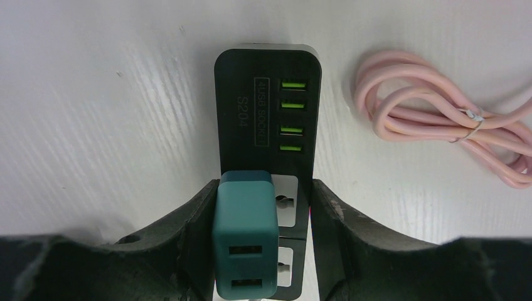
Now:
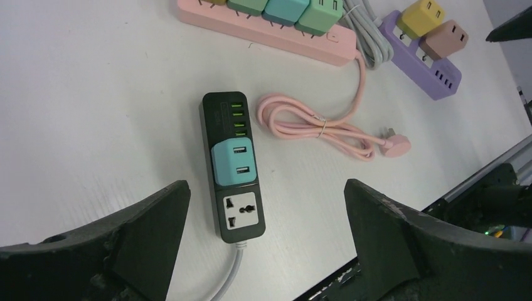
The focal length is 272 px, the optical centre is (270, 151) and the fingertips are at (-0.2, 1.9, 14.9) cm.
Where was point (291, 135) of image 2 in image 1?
[405, 136]
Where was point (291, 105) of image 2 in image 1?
[429, 88]
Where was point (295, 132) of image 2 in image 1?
[415, 132]
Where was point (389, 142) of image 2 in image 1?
out of view
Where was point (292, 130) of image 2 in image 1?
[412, 128]
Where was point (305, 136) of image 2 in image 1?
[431, 138]
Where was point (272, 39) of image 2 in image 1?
out of view
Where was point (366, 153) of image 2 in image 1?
[525, 181]
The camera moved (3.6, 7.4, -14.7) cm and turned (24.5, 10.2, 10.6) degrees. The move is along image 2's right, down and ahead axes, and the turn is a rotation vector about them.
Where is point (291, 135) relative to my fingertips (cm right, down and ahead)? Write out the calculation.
Same point in image 1: (405, 136)
Lens distortion: small
With the camera's turn undone = (405, 136) rotated by (-24.5, -10.2, -10.6) degrees = (360, 233)
Disparity in y = 233 − 135 = 98 px
Pixels from centre = 233 − 151 = 82 px
Depth = (focal length × move down − pixels from centre × move ahead) / disparity = (272 × 7.4 − 82 × (-14.7)) / 98 = (2012.8 − (-1205.4)) / 98 = 3218.2 / 98 = 32.8 cm
Right of the camera = (x − centre x) × depth / focal length = (291 − 270) × 32.8 / 272 = 2.5 cm
Down from the camera = (y − centre y) × depth / focal length = (135 − 151) × 32.8 / 272 = -1.9 cm
From the fingertips = (right, down, depth) − fingertips = (2.5, -1.9, 32.8) − (-0.2, 1.9, 14.9) = (2.7, -3.8, 17.9) cm
Would closing now pinch that exact spot? no
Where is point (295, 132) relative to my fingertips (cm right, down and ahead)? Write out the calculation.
Same point in image 1: (415, 132)
Lens distortion: small
With the camera's turn undone = (415, 132) rotated by (-24.5, -10.2, -10.6) degrees = (367, 227)
Disparity in y = 227 − 132 = 95 px
Pixels from centre = 227 − 151 = 76 px
Depth = (focal length × move down − pixels from centre × move ahead) / disparity = (272 × 7.4 − 76 × (-14.7)) / 95 = (2012.8 − (-1117.2)) / 95 = 3130 / 95 = 32.9 cm
Right of the camera = (x − centre x) × depth / focal length = (295 − 270) × 32.9 / 272 = 3.0 cm
Down from the camera = (y − centre y) × depth / focal length = (132 − 151) × 32.9 / 272 = -2.3 cm
From the fingertips = (right, down, depth) − fingertips = (3.0, -2.3, 32.9) − (-0.2, 1.9, 14.9) = (3.2, -4.2, 18.0) cm
Would closing now pinch that exact spot? no
